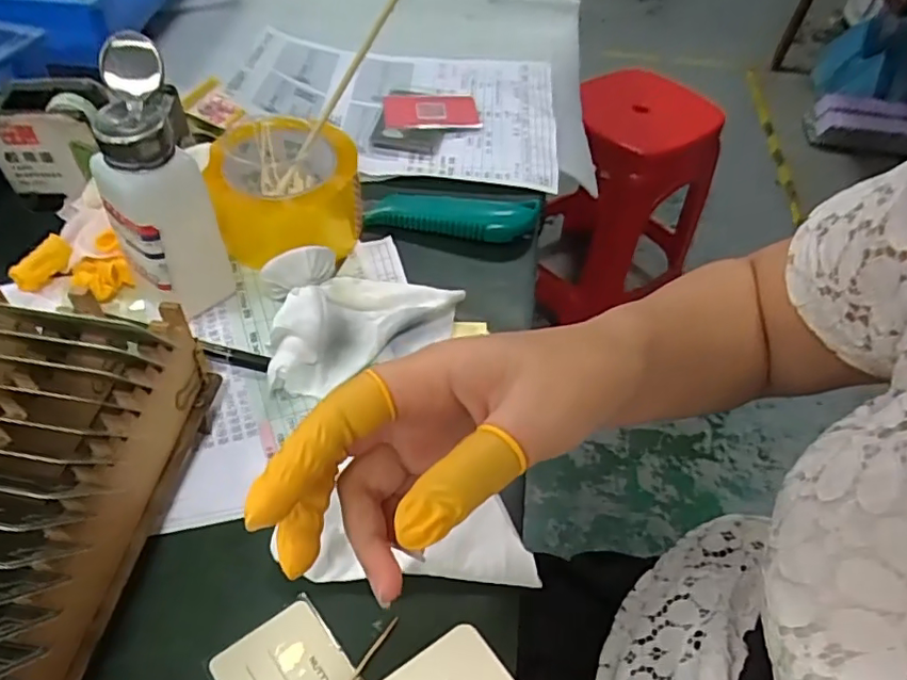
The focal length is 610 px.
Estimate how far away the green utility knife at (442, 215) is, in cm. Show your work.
Edges: (363, 214), (540, 221)
Real span parallel to the image plane ≈ 13.8 cm
Span in pixels = √((540 - 363)² + (221 - 214)²) = 177 px
Distance = focal length × real span / span in pixels = 610 × 13.8 / 177 = 47.6 cm
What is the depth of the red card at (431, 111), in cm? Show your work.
Edges: (382, 112), (479, 115)
Real span parallel to the image plane ≈ 8.8 cm
Span in pixels = √((479 - 382)² + (115 - 112)²) = 97 px
Distance = focal length × real span / span in pixels = 610 × 8.8 / 97 = 55.3 cm
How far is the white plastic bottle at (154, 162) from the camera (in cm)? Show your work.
Edges: (104, 42), (198, 315)
Real span parallel to the image plane ≈ 17.5 cm
Span in pixels = √((198 - 104)² + (315 - 42)²) = 289 px
Distance = focal length × real span / span in pixels = 610 × 17.5 / 289 = 36.9 cm
